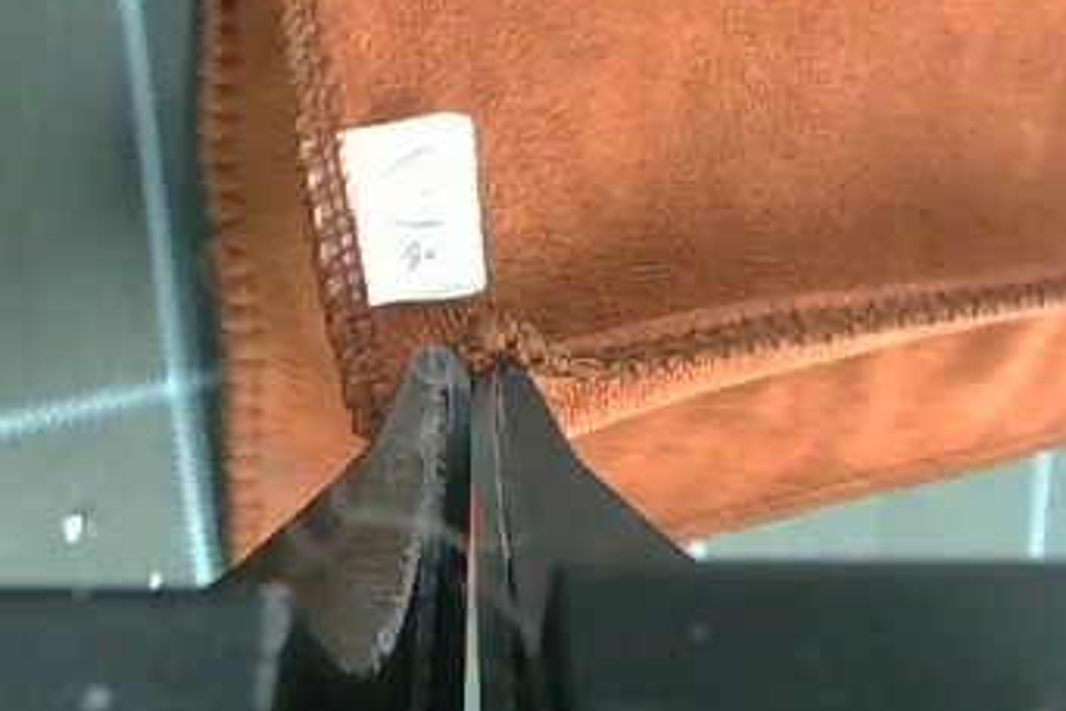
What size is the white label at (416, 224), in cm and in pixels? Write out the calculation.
Actual size ≈ 2.8 cm
Edges: (404, 124), (426, 300)
Size in the image = √((426 − 404)² + (300 − 124)²) = 177 px
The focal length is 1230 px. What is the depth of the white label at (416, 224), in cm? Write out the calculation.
Depth = focal length × actual size ÷ size in the image = 1230 × 2.8 ÷ 177 = 19.5 cm
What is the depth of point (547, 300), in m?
0.20
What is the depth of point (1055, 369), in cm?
29.0
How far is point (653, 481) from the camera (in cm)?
24.1
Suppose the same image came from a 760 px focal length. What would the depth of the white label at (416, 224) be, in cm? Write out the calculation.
Depth = focal length × actual size ÷ size in the image = 760 × 2.8 ÷ 177 = 12.0 cm
